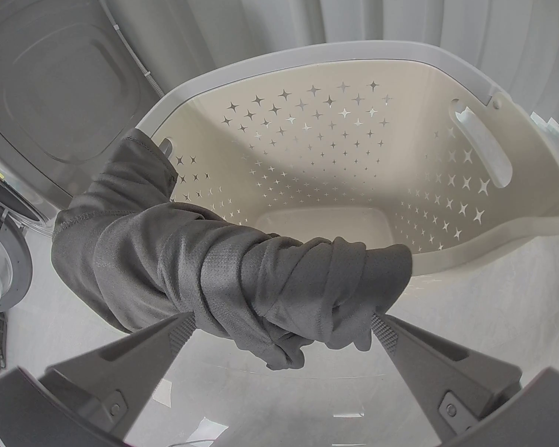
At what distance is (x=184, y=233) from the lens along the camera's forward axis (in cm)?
11.5

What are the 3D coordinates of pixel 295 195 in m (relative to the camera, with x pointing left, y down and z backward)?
(-0.038, -0.066, -0.448)

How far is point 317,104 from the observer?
0.24 m

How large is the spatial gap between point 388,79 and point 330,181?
0.22 meters

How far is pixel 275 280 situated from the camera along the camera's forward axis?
99 mm

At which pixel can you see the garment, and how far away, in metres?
[219,267], 0.103 metres

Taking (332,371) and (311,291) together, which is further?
(332,371)

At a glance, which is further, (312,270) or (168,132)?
(168,132)

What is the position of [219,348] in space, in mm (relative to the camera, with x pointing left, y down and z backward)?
(134, 280, -377)

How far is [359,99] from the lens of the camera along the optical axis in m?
0.23

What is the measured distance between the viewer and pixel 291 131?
29.1 centimetres

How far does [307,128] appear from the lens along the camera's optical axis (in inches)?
11.15

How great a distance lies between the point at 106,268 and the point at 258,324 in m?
0.10

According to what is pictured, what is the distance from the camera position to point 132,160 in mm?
177

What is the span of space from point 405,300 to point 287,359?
284mm

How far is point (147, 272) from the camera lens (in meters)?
0.10

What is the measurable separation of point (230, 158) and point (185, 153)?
0.301 ft

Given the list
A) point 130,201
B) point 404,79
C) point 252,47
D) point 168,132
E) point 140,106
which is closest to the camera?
point 130,201
